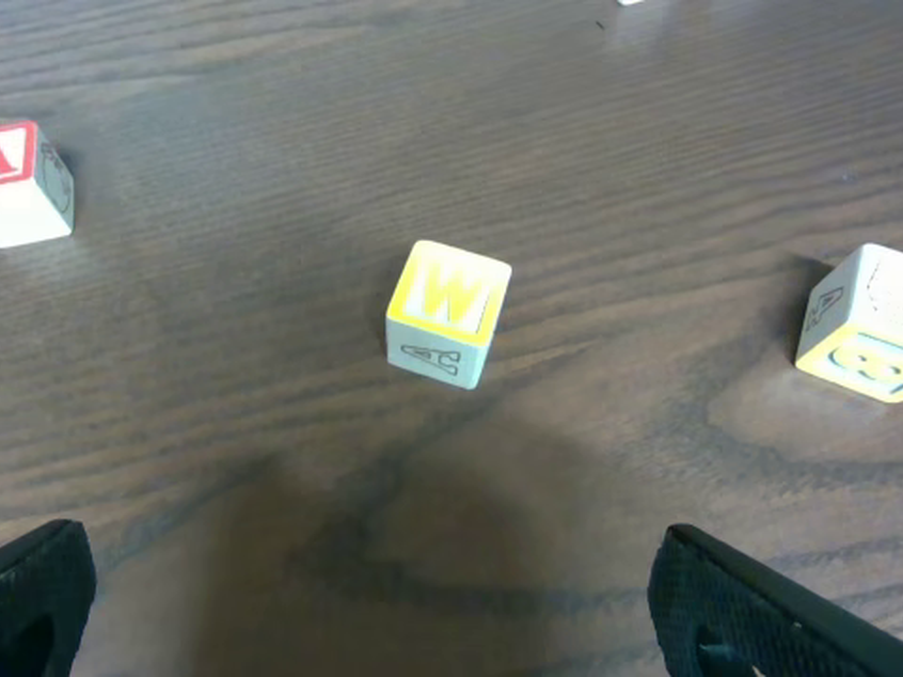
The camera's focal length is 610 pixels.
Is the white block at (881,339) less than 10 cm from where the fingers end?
no
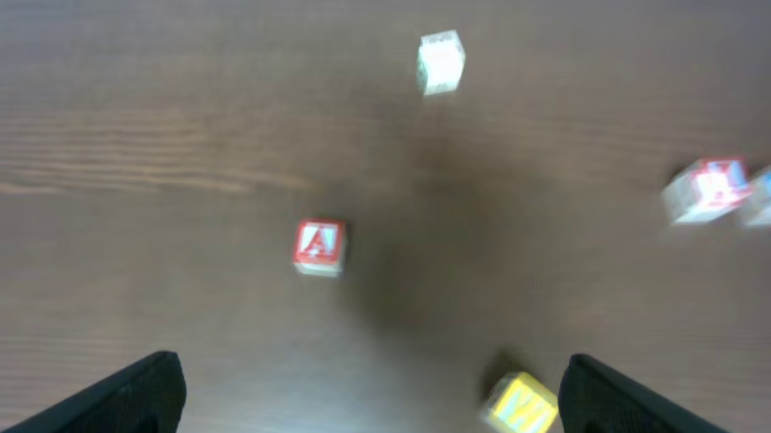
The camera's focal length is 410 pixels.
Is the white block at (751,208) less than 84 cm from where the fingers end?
yes
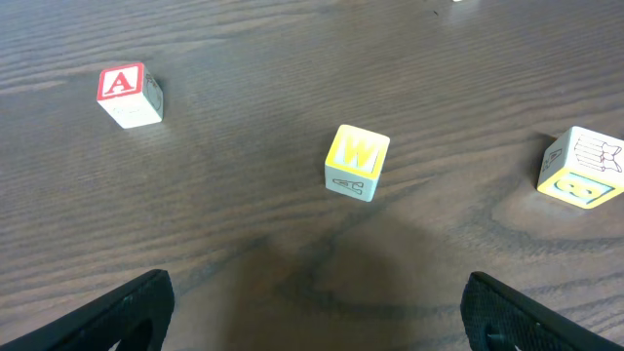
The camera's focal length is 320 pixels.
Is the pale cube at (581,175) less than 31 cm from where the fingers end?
yes
